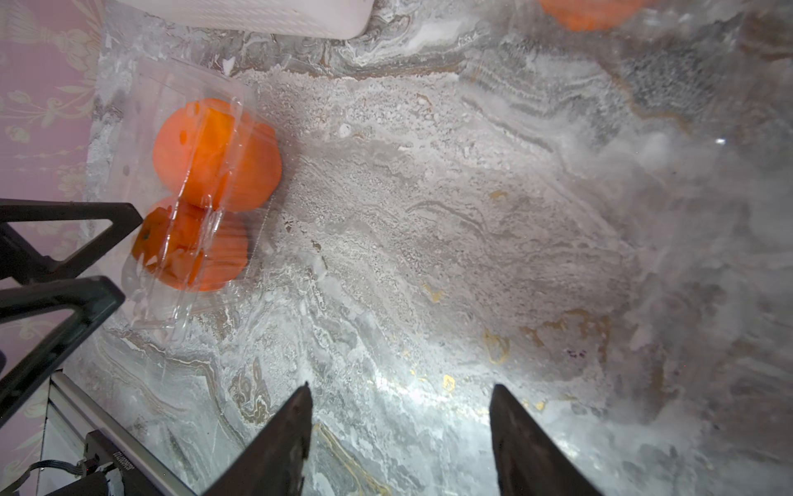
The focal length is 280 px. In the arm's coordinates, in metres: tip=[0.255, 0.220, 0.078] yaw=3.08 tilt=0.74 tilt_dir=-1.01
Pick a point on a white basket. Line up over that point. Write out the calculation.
White basket: pixel (337, 19)
Going straight down, the gripper lands at: (456, 353)
Gap right in the picture ~ -0.062 m
Gap up in the picture ~ 0.189 m
Picture right, in the arm's axes = (cos(yaw), sin(yaw)) = (cos(3.08), sin(3.08)) = (-0.998, 0.062)
Picture up, in the arm's axes = (-sin(yaw), cos(yaw)) = (-0.062, -0.998)
Move = gap right * picture right + gap up * picture up = -0.062 * (-0.998, 0.062) + 0.189 * (-0.062, -0.998) = (0.050, -0.192) m
Target = tip + move = (0.255, 0.220) + (0.050, -0.192) = (0.305, 0.028) m
Distance to move = sqrt(0.050**2 + (-0.192)**2) = 0.198 m
Lined up to begin with (within 0.02 m)? 0.198 >= 0.02, so no
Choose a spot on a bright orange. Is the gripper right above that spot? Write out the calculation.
Bright orange: pixel (199, 128)
Going straight down, the gripper lands at: (456, 353)
Gap right in the picture ~ -0.135 m
Gap up in the picture ~ 0.122 m
Picture right, in the arm's axes = (cos(yaw), sin(yaw)) = (cos(3.08), sin(3.08)) = (-0.998, 0.062)
Picture up, in the arm's axes = (-sin(yaw), cos(yaw)) = (-0.062, -0.998)
Move = gap right * picture right + gap up * picture up = -0.135 * (-0.998, 0.062) + 0.122 * (-0.062, -0.998) = (0.127, -0.130) m
Target = tip + move = (0.255, 0.220) + (0.127, -0.130) = (0.382, 0.090) m
Distance to move = sqrt(0.127**2 + (-0.130)**2) = 0.182 m
Lined up (within 0.02 m)? 0.182 >= 0.02, so no
